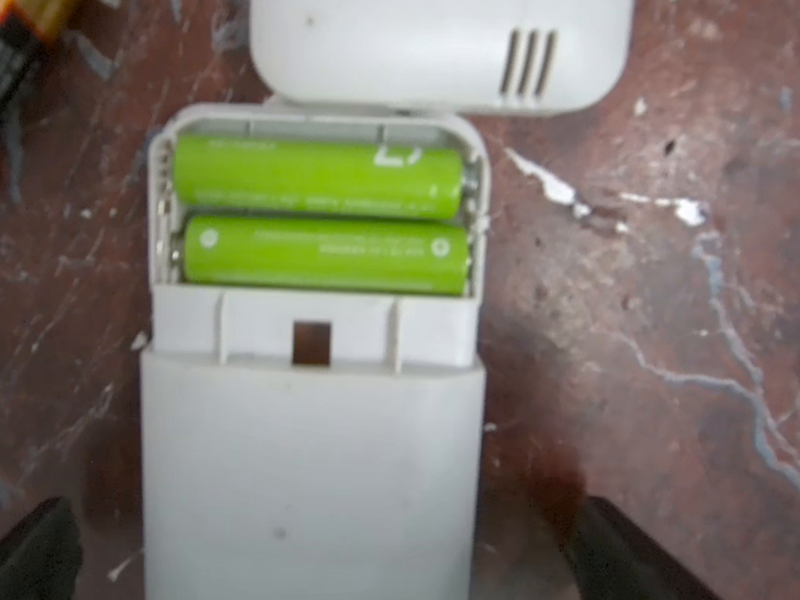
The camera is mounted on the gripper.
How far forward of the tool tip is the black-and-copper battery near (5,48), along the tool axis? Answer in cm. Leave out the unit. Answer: 2
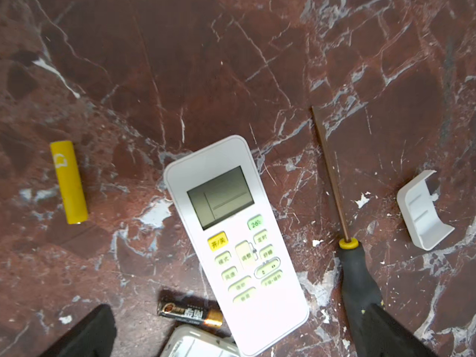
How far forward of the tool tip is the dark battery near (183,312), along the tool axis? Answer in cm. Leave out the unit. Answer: 5
